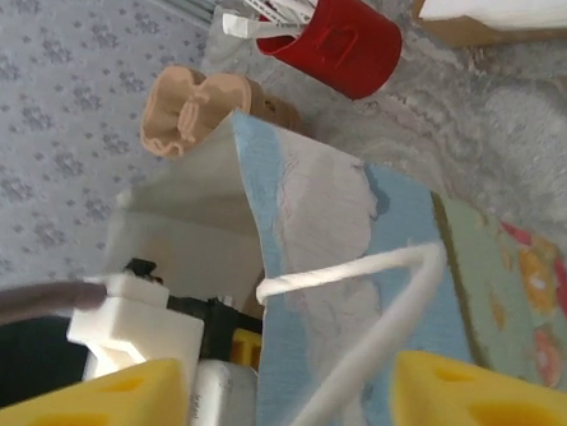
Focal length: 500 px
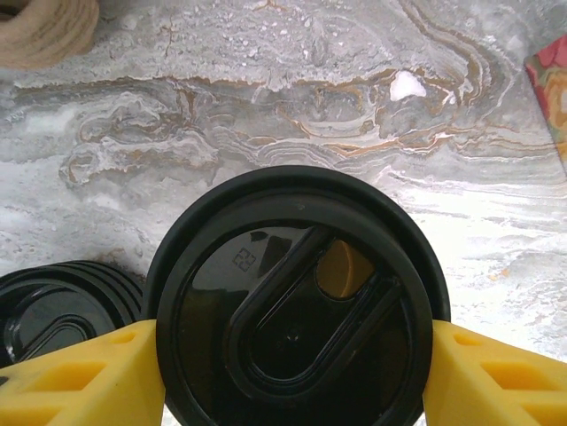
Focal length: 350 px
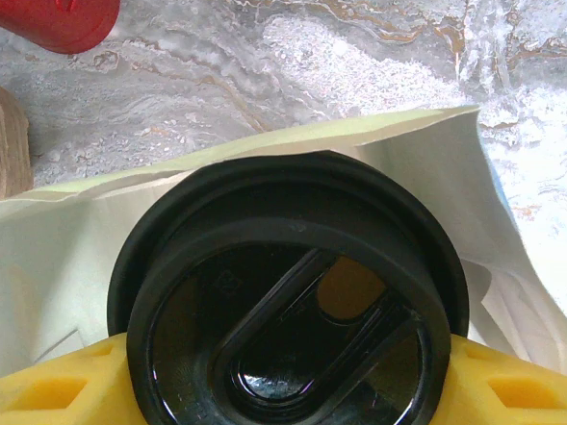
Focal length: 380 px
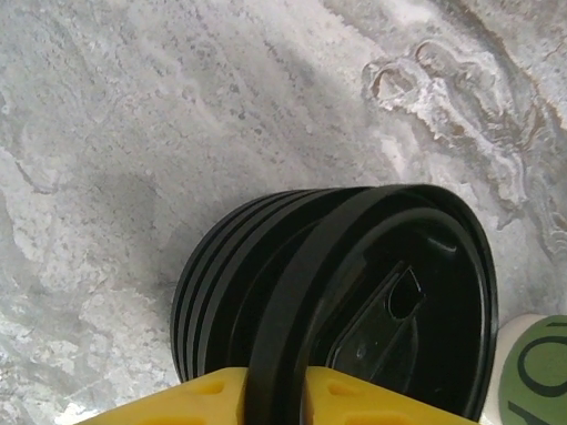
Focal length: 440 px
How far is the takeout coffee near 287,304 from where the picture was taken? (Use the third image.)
79 millimetres

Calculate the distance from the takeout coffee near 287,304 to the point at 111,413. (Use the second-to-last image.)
40 millimetres

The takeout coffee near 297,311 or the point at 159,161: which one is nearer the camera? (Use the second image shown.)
the takeout coffee near 297,311

